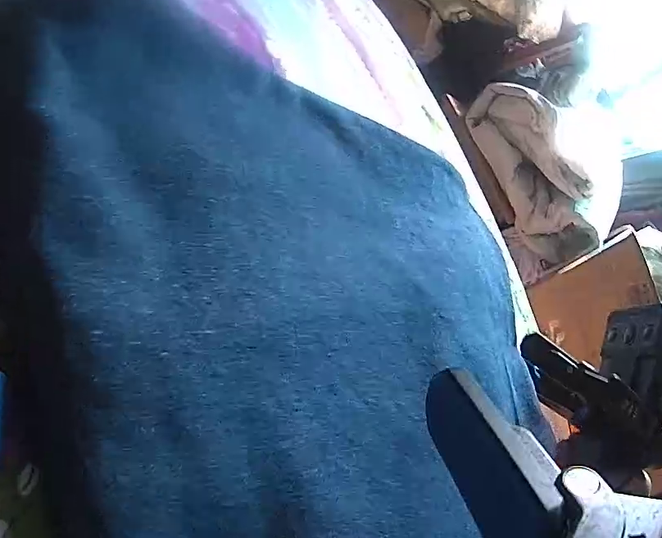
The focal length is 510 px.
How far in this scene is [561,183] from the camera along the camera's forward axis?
1.073 metres

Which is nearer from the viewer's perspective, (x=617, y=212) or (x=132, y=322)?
(x=132, y=322)

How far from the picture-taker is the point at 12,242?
4.23 inches

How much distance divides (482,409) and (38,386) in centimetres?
10.0

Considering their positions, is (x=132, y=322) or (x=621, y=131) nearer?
(x=132, y=322)

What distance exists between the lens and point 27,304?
10.6 centimetres

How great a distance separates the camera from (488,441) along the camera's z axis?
3.66 inches

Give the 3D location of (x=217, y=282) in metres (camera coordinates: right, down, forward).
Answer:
(-0.032, 0.004, 0.142)

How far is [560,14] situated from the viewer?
134.3cm

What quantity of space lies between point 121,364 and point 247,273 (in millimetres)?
51

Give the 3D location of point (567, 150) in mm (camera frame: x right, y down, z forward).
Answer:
(566, -261, 1070)

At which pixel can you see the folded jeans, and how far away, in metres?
(221, 308), 0.139 metres

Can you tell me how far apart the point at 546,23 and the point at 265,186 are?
4.968 ft

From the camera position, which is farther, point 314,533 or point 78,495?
point 314,533

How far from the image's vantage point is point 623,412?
316mm

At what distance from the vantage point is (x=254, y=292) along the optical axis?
150mm

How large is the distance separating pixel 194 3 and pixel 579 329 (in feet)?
3.048

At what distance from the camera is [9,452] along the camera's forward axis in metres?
0.095
